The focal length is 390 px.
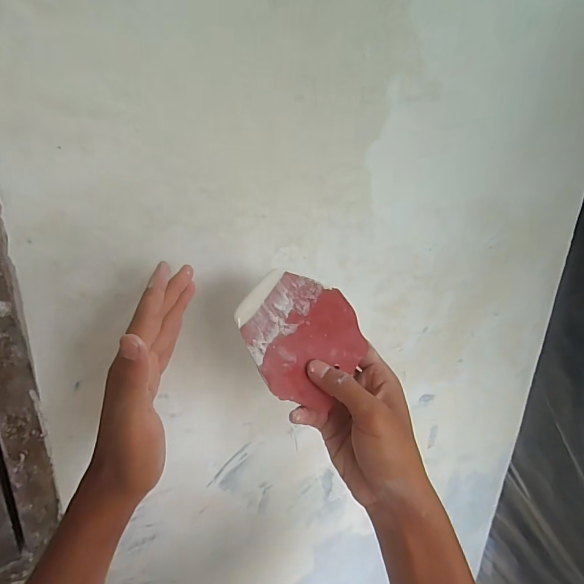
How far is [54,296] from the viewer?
0.323m

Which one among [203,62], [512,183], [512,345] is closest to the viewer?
[203,62]

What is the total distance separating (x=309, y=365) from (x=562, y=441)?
3.193ft

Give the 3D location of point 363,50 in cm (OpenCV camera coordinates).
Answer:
(7.3, -24.8, 40.5)

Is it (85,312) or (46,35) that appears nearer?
(46,35)

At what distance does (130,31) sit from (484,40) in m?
0.417

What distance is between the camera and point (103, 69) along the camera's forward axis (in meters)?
0.295

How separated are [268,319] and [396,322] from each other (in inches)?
11.99

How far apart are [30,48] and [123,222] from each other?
0.131 m

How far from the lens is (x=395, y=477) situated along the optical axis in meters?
0.273

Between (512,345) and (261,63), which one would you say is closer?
(261,63)

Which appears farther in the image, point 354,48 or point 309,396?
point 354,48

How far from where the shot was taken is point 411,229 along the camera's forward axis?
522mm

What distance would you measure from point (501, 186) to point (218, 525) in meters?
0.617

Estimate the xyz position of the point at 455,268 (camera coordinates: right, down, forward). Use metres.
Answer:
(0.246, -0.035, 0.589)

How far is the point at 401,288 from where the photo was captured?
0.541m

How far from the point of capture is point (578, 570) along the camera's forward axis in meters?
1.042

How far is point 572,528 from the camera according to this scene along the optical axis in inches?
39.38

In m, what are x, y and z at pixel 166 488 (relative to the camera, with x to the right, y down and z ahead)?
(-0.140, 0.221, 0.440)

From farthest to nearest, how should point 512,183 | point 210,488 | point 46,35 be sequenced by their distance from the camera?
1. point 512,183
2. point 210,488
3. point 46,35

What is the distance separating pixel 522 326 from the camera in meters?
0.736

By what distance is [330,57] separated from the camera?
1.276 feet

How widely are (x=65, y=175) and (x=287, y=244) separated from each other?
0.214 m
